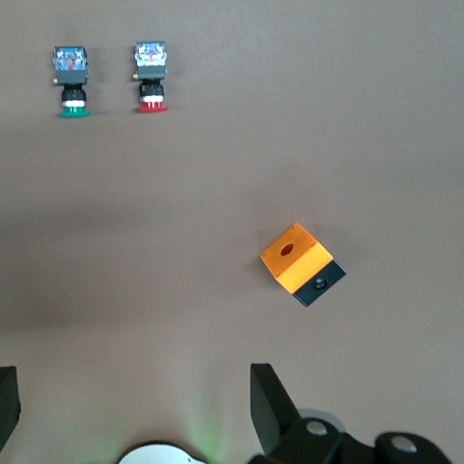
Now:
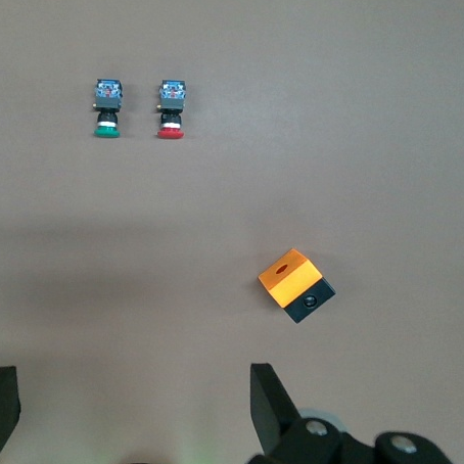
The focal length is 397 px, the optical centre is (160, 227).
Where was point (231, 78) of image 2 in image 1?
[220, 30]
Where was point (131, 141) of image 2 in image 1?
[105, 119]
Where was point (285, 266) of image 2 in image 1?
[291, 246]
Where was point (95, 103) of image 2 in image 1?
[56, 78]
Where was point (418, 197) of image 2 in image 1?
[431, 155]
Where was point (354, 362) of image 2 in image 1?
[358, 327]
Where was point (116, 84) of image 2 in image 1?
[78, 51]
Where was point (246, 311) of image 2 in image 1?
[249, 291]
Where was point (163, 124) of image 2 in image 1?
[142, 97]
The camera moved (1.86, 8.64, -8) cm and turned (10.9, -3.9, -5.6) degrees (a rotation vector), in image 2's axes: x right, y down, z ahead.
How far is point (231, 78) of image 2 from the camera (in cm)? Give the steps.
Same point in image 1: (220, 30)
Lens distortion: small
Without the rotation = (220, 30) rotated by (-10.9, 3.9, 5.6) degrees = (257, 122)
Parallax in y = 122 - 78 = 44 px
Pixels from centre = 122 - 227 = -105 px
Depth = (focal length * move down - pixels from centre * move ahead) / parallax = (397 * 8.64 - (-105) * (-8)) / 44 = (3430.08 - 840) / 44 = 2590.08 / 44 = 58.9 cm
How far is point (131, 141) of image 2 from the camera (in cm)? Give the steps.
Same point in image 1: (105, 119)
Lens distortion: small
Without the rotation = (105, 119) rotated by (-10.9, 3.9, 5.6) degrees = (140, 194)
Parallax in y = 194 - 141 = 53 px
Pixels from centre = 194 - 227 = -33 px
Depth = (focal length * move down - pixels from centre * move ahead) / parallax = (397 * 8.64 - (-33) * (-8)) / 53 = (3430.08 - 264) / 53 = 3166.08 / 53 = 59.7 cm
